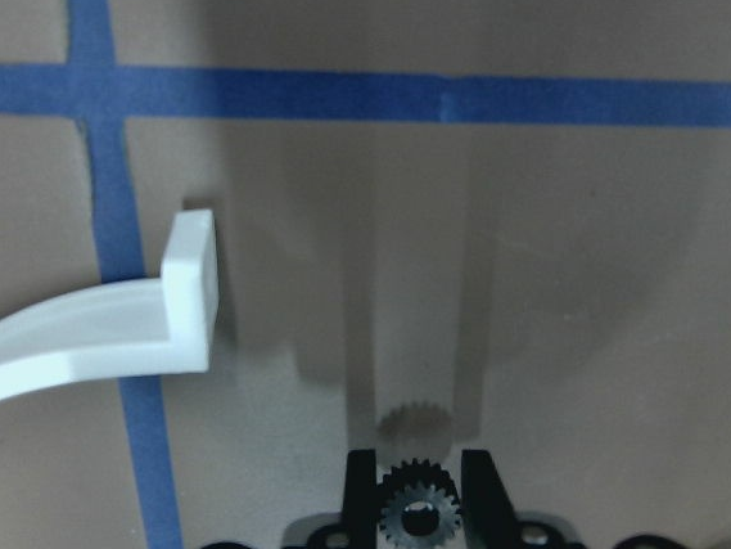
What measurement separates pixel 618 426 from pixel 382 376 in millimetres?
72

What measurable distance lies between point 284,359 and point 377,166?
0.176 feet

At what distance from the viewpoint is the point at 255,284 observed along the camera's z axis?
0.460ft

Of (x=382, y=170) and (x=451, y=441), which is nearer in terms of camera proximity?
(x=382, y=170)

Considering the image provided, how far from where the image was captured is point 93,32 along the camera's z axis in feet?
0.375

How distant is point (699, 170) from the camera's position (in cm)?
13.9

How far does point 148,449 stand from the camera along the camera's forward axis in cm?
15.7

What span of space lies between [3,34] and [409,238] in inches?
3.58

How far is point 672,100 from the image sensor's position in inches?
5.17

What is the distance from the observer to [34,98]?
0.118m

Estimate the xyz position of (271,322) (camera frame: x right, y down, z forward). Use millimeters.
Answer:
(-23, 12, 145)

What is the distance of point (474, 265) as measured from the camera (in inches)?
5.66

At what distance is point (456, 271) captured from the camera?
0.144m

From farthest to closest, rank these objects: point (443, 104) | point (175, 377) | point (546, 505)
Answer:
point (546, 505) → point (175, 377) → point (443, 104)

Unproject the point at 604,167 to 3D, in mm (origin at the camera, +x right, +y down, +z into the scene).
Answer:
(55, -25, 136)

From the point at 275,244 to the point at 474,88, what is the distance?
0.056m

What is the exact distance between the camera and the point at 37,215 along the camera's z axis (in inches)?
5.04

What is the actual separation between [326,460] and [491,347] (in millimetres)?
55

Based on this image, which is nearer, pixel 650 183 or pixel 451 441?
pixel 650 183

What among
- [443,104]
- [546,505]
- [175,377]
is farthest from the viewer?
[546,505]

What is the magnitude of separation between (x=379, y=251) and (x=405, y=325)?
0.022 meters

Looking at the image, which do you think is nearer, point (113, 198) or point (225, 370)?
point (113, 198)

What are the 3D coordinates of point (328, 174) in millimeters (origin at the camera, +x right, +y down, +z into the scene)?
(-8, -22, 131)
